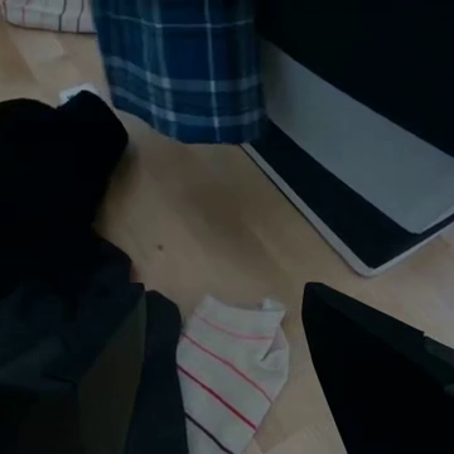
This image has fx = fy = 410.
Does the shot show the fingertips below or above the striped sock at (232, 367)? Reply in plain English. In the shot, the fingertips are above the striped sock at (232, 367).
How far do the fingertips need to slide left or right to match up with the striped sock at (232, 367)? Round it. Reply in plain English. To line the gripper up with the striped sock at (232, 367), it needs to move 2 centimeters to the right.
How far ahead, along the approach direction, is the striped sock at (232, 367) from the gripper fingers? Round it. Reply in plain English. Projected onto the approach axis, the distance from the fingertips to the striped sock at (232, 367) comes to 13 centimeters.
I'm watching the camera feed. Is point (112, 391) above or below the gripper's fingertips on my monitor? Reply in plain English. In the picture, point (112, 391) is below the gripper's fingertips.
